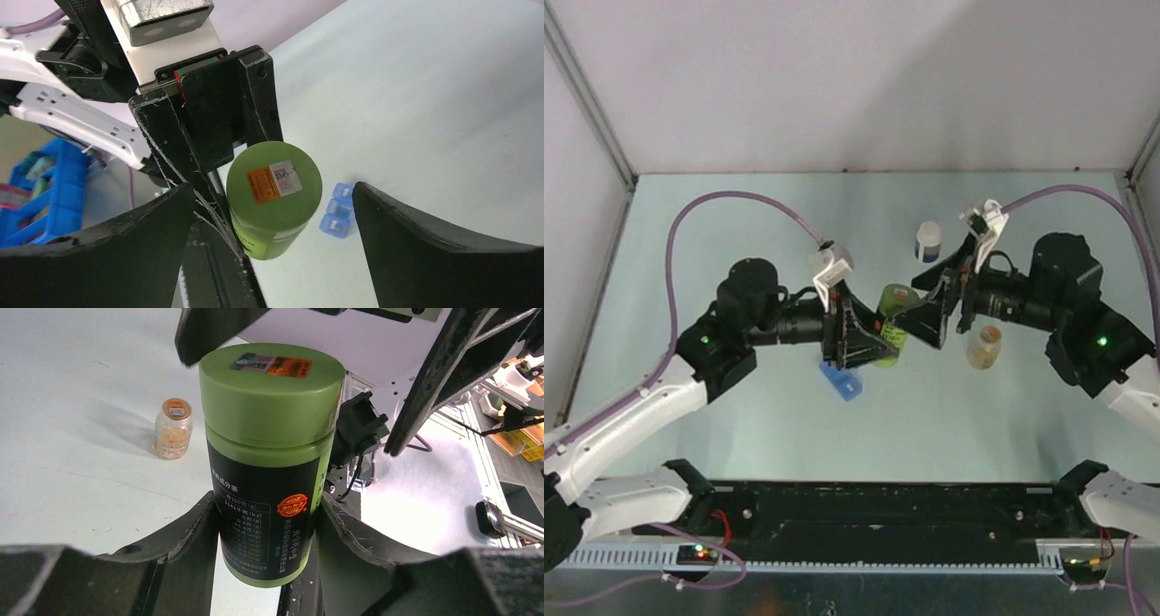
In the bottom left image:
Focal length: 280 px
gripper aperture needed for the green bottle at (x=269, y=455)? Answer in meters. 0.044 m wide.
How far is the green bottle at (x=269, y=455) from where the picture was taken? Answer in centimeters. Its depth is about 8.8 cm.
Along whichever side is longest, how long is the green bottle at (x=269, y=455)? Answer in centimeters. Approximately 10.9 cm.
